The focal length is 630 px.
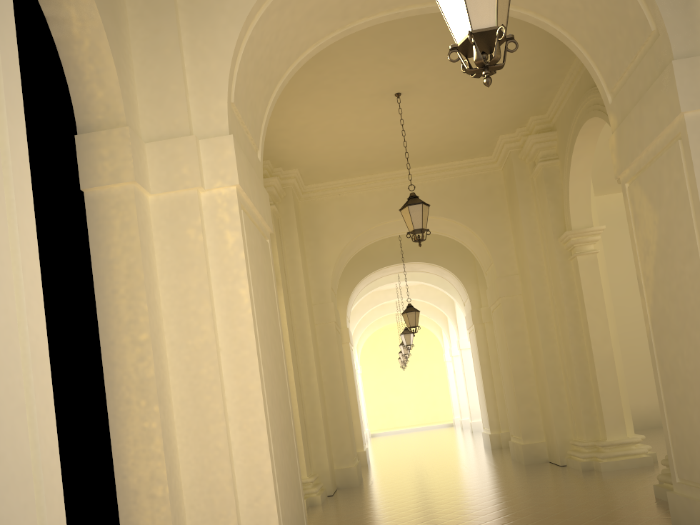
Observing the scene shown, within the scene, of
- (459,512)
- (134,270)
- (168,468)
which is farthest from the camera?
(459,512)

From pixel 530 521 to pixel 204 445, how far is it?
4.43 m

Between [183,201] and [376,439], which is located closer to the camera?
[183,201]

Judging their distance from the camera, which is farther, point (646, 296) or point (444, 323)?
point (444, 323)

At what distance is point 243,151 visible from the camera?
19.5 ft

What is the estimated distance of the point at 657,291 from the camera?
586 cm

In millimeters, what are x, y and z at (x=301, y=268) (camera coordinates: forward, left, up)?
(12860, 980, -142)

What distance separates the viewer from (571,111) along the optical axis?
11.2 metres

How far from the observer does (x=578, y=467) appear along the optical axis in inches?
426

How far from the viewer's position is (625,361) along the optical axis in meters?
17.3

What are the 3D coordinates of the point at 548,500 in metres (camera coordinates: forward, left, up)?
(8.36, -2.78, -3.30)

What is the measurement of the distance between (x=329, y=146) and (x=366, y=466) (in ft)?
29.7

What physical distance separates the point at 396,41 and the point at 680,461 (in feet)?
21.5

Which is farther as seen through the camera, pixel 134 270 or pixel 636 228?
pixel 636 228

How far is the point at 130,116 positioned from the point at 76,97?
41 centimetres

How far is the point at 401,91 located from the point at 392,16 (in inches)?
145

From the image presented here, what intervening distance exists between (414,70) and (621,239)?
1064 centimetres

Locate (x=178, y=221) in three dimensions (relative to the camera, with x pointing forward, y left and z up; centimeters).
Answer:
(517, 138, 32)

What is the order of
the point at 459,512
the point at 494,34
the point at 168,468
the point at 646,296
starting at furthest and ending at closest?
the point at 459,512
the point at 646,296
the point at 168,468
the point at 494,34

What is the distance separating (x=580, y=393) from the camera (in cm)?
1118

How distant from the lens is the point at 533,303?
12450mm

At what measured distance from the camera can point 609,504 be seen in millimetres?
7538

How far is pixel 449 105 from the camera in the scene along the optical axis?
11387 mm
